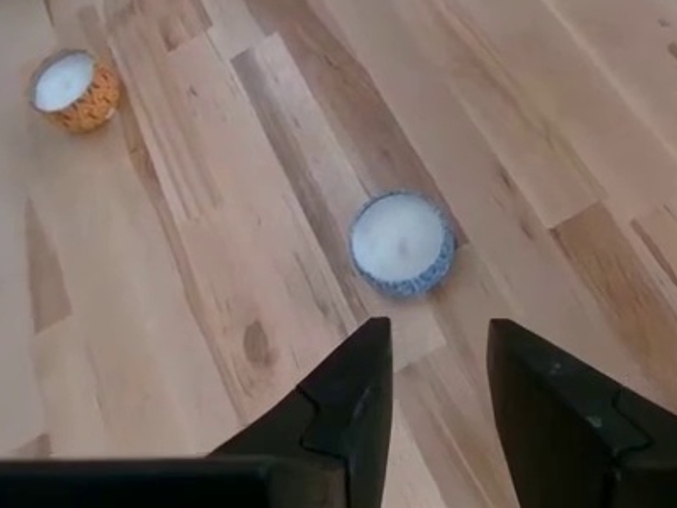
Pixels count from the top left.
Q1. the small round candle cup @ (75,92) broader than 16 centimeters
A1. no

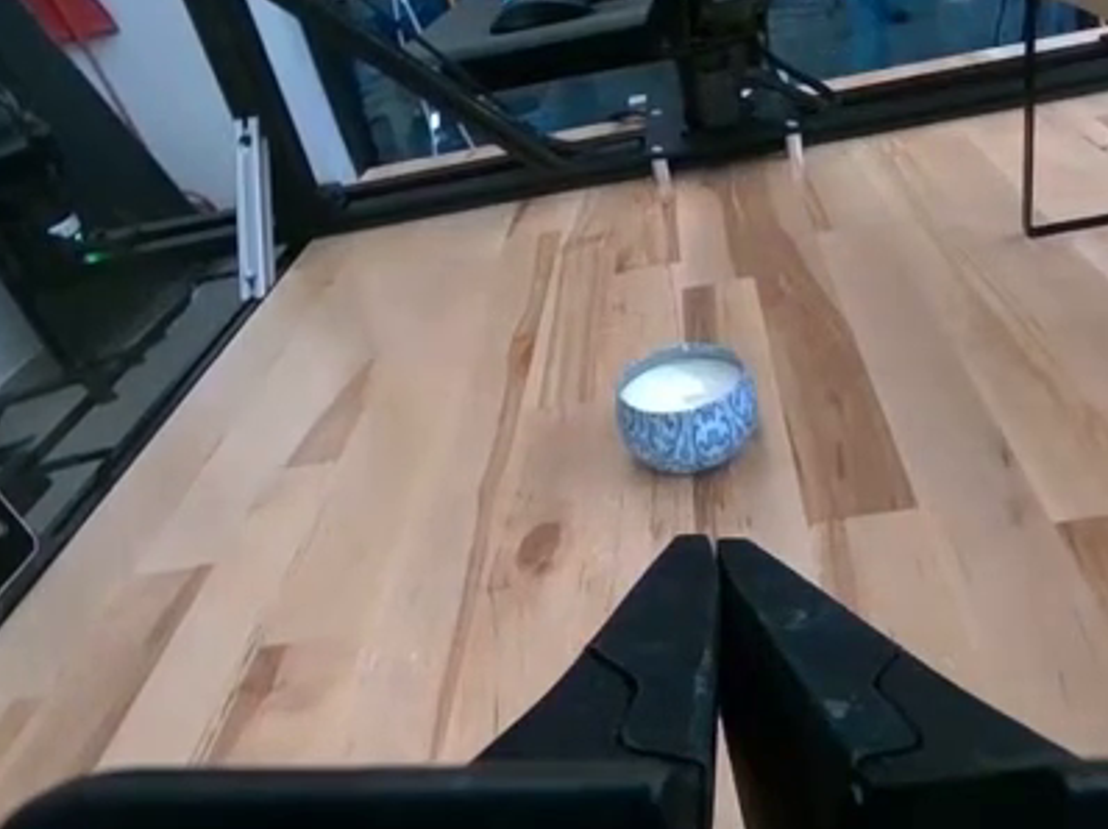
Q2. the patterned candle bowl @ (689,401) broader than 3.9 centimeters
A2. yes

